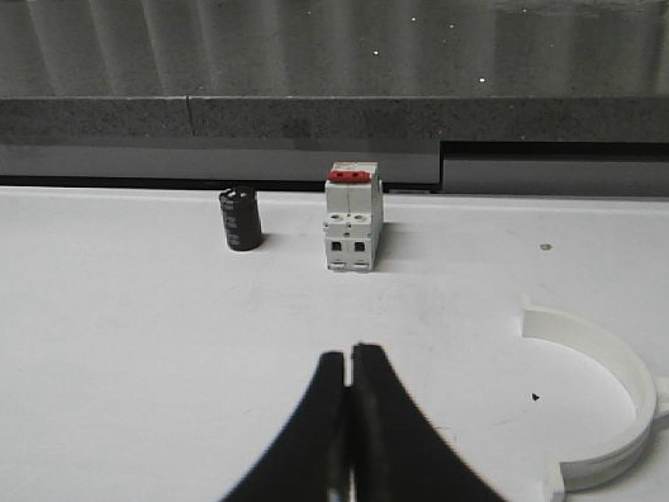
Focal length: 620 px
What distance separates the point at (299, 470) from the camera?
Roughly 7.6 cm.
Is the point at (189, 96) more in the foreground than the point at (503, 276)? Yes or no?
No.
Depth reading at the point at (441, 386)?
Roughly 36.4 cm.
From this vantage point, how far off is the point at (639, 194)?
Roughly 55.1 cm.
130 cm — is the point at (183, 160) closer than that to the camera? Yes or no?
Yes.
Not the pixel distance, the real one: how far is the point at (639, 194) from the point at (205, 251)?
Roughly 38.1 cm.
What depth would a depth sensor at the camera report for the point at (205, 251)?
Roughly 51.5 cm.
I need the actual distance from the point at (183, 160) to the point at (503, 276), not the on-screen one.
Roughly 33.3 cm.
